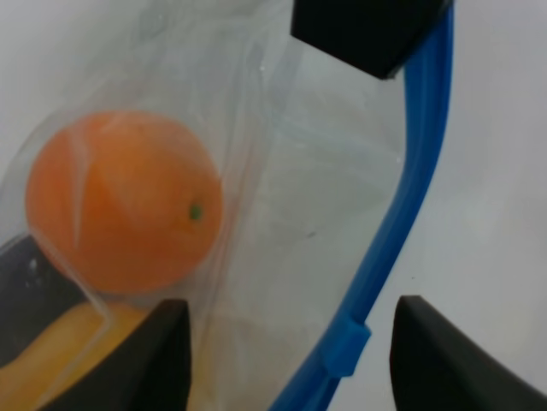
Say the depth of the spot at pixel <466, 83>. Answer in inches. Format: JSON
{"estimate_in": 9.0}
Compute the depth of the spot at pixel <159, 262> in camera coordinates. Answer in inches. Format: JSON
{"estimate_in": 9.5}
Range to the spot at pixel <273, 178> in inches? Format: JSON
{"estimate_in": 9.7}
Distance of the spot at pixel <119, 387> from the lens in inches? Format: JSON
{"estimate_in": 3.3}
